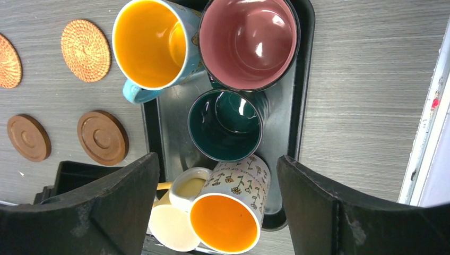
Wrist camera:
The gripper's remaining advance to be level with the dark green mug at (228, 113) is 15.3 centimetres.
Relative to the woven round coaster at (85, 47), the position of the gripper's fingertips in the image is lower.
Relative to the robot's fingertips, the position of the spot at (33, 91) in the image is higher.
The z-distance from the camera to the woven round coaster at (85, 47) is 37.4 centimetres.
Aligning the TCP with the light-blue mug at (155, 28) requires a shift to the left.
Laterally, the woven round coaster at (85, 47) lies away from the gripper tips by 22.1 centimetres to the left.
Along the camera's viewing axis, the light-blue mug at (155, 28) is 27.0 centimetres out.
